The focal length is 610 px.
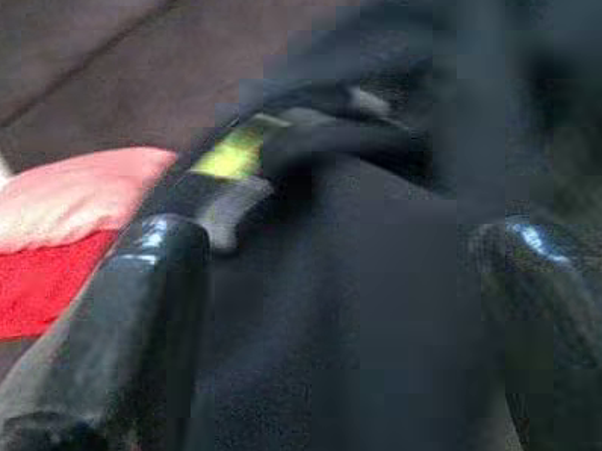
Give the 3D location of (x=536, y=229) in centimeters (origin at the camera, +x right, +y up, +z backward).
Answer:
(3.3, -0.1, -8.5)

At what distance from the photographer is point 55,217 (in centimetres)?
98.8

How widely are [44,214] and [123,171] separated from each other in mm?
143

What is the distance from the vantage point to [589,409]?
0.212ft

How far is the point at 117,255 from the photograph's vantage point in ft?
0.259

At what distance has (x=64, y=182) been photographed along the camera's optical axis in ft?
3.382

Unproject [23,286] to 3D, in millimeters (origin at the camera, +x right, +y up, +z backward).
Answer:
(-445, -99, -982)

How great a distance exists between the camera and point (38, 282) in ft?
3.200

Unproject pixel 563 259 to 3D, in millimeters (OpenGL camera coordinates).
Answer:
(33, -4, -75)

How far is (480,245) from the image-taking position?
0.321 feet

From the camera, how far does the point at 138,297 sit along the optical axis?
7.0 cm

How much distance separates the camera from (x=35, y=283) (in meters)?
0.977

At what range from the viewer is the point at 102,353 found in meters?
0.062
